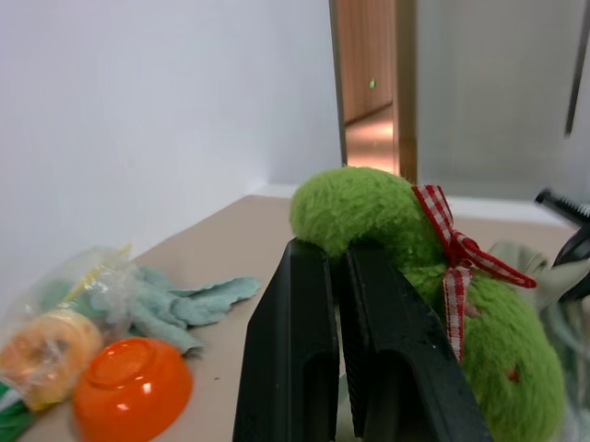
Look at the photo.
Depth of the spot at [156, 281] from the viewer? Answer in inches.
=> approximately 18.7 inches
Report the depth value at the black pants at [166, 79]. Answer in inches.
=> no black pants in this image
Where in the image can you see the green plush keychain?
=> [407, 240]
